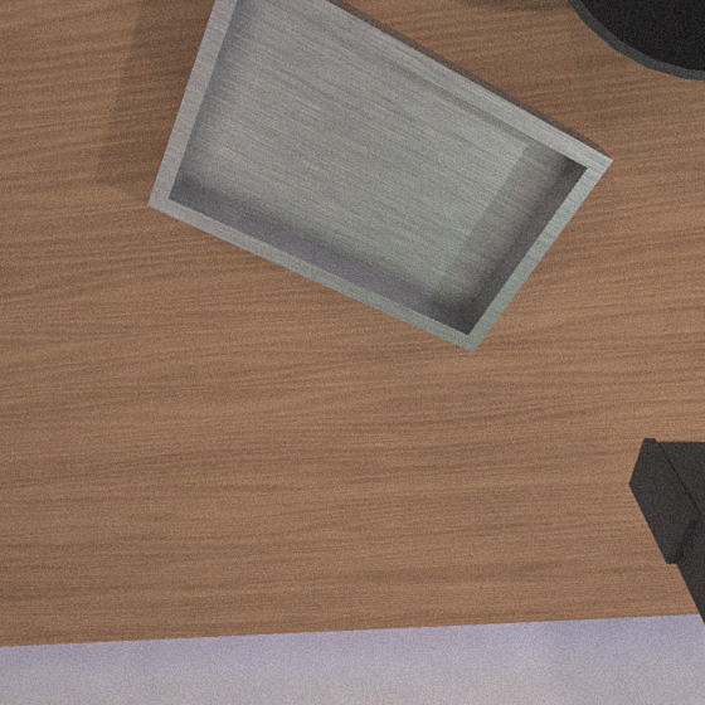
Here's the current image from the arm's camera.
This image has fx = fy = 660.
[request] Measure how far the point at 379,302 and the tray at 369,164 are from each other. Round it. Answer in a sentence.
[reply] distance from the point at 379,302 to the tray at 369,164 is roughly 0.06 m
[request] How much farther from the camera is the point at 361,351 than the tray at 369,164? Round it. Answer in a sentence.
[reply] The camera's distance to the point at 361,351 is greater than its distance to the tray at 369,164 by 0.06 m.
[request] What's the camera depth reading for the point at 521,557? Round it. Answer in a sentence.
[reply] The distance between the lens and the point at 521,557 is 0.45 m.
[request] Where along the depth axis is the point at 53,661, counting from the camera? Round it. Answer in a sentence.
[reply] The point at 53,661 has a depth from the camera of 0.57 m.
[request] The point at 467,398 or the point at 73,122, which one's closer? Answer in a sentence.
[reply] In this photo, of the point at 73,122 and the point at 467,398, the one closer to the camera is the point at 73,122.
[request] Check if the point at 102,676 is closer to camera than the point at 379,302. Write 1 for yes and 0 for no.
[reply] 0
